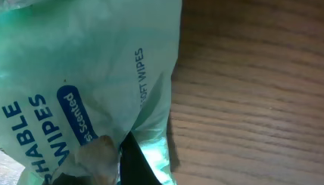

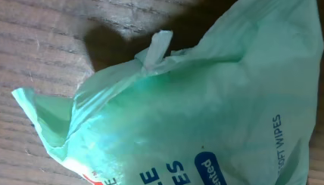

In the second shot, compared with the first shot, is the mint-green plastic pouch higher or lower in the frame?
Lower.
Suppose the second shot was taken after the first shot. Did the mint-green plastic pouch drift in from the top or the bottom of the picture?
The top.
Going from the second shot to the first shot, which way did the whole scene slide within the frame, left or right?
Left.
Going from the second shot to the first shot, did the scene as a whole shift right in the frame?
No.
